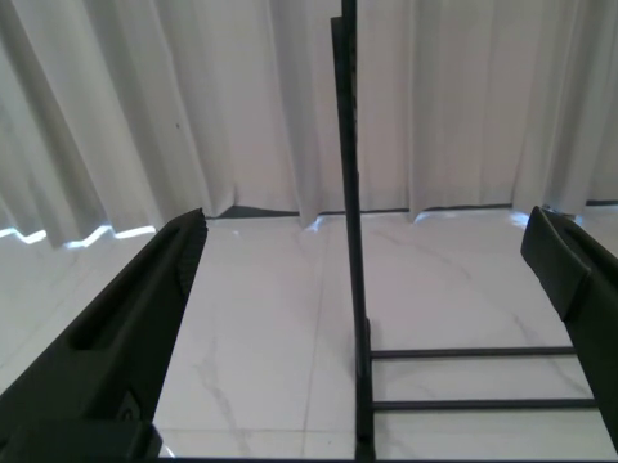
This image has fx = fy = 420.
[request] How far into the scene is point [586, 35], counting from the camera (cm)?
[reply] 118.4 cm
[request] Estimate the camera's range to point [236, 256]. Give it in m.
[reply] 1.434 m
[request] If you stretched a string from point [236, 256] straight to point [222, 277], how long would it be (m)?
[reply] 0.114 m
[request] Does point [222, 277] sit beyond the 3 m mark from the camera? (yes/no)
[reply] No
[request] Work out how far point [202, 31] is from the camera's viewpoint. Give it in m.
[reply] 1.321 m
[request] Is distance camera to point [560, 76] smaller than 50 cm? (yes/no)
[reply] No
